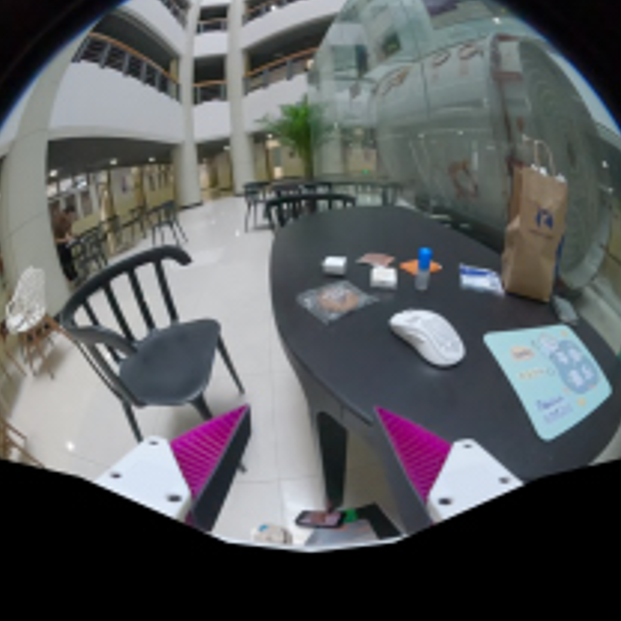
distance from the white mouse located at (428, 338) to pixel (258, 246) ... 328.8 centimetres
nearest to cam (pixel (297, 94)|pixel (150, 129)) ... pixel (150, 129)
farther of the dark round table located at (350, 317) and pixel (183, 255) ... pixel (183, 255)
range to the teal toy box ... not in this picture
